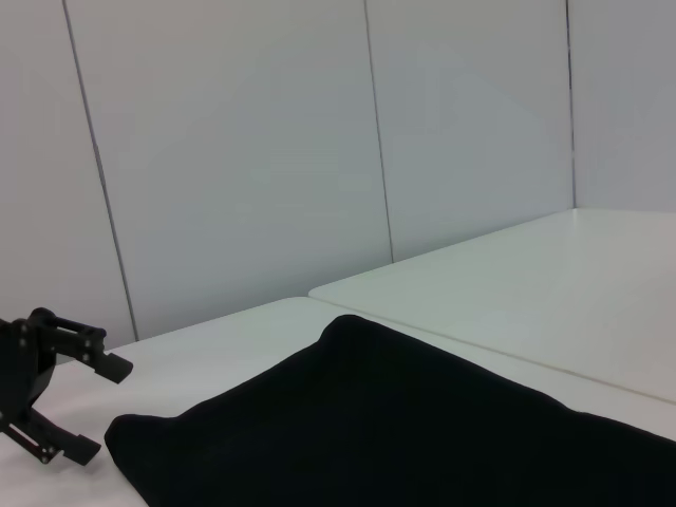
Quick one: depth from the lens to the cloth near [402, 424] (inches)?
17.9in
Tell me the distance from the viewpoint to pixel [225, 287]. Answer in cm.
85.7cm
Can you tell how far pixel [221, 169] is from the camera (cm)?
82.7cm
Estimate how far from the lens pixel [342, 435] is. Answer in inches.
17.6in
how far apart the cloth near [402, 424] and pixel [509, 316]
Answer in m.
0.250m
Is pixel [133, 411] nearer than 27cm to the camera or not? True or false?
false
